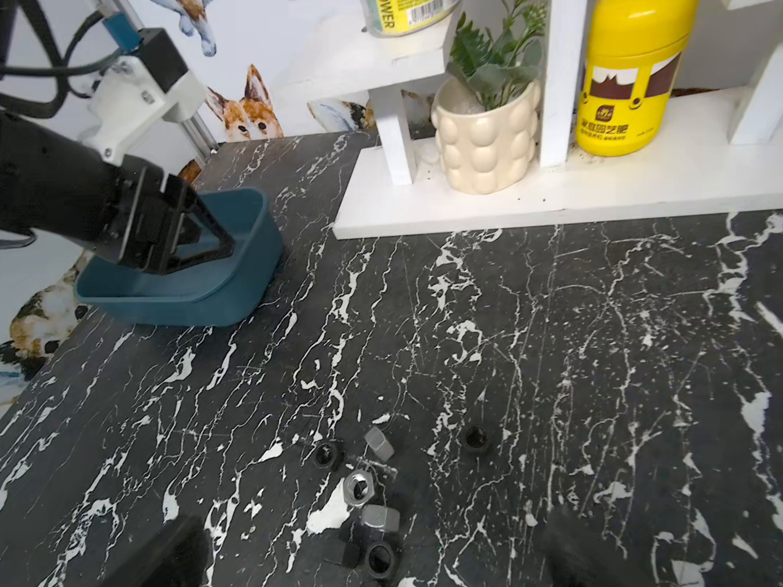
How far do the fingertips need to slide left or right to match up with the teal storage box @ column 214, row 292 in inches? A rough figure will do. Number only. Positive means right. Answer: -7
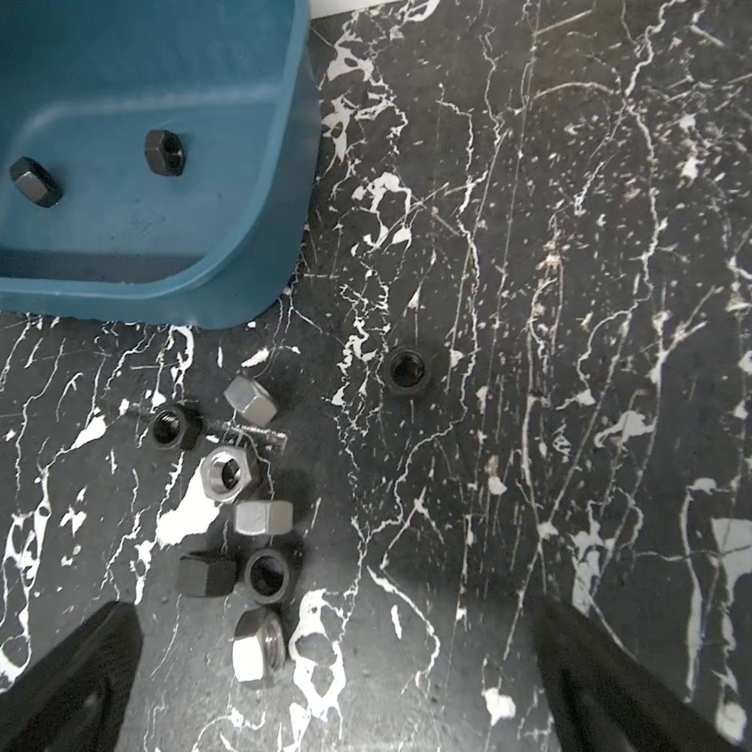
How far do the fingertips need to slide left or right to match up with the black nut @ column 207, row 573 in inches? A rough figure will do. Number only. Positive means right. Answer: -2
